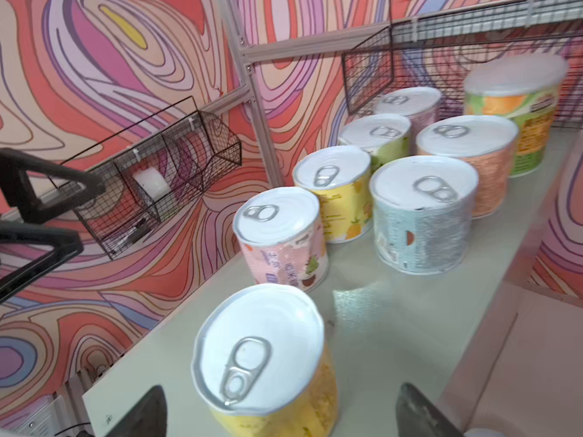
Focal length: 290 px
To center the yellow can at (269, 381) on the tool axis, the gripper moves 2 mm left and 36 mm down.
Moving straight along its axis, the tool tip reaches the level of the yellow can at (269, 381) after 35 mm.
